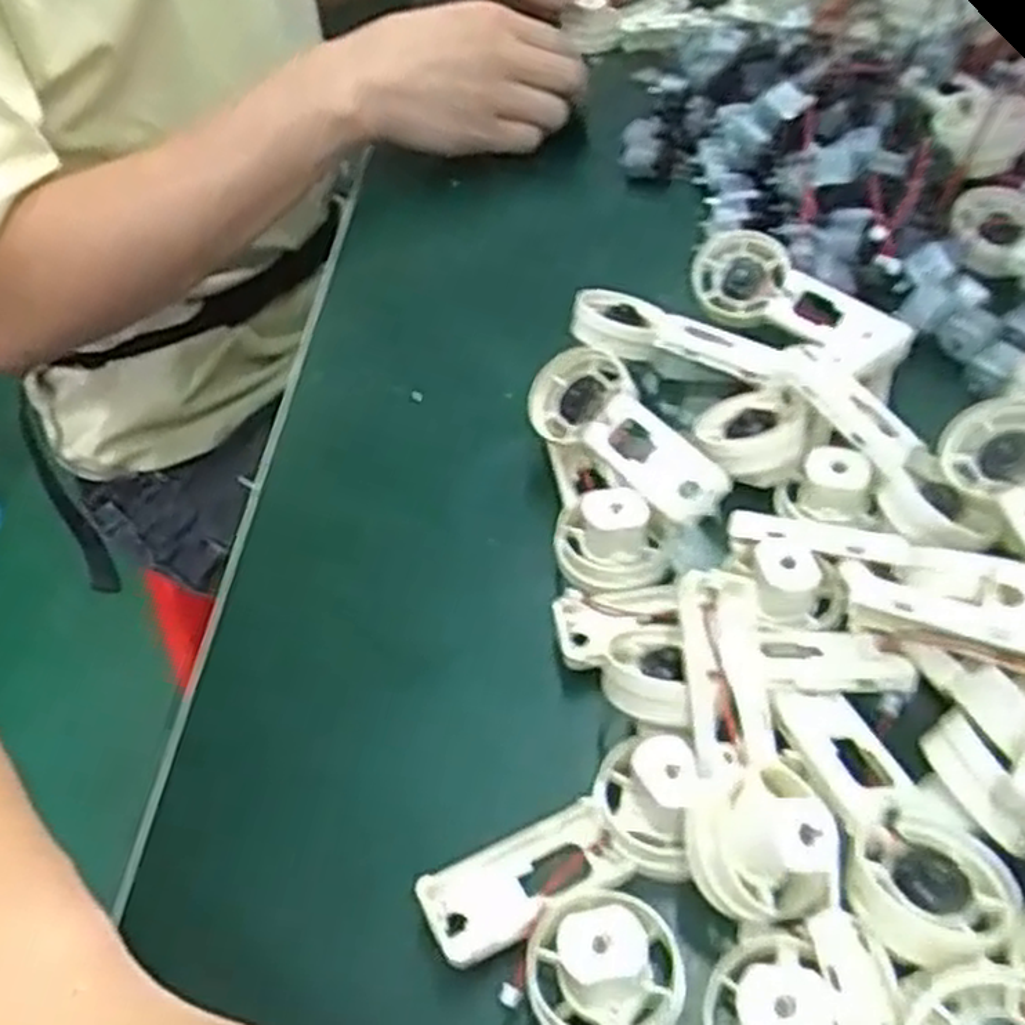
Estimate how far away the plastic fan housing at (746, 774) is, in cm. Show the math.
Edge pixels: (744, 583), (751, 925)
True span ≈ 9.2 cm
Span in pixels = √((751 - 744)² + (925 - 583)²) = 342 px
Focal length ≈ 1040 px
Depth = focal length × true span / span in pixels = 1040 × 9.2 / 342 = 28.0 cm
